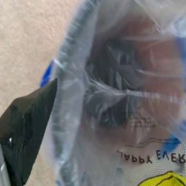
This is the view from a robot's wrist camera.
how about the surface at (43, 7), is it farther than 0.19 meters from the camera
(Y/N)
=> Y
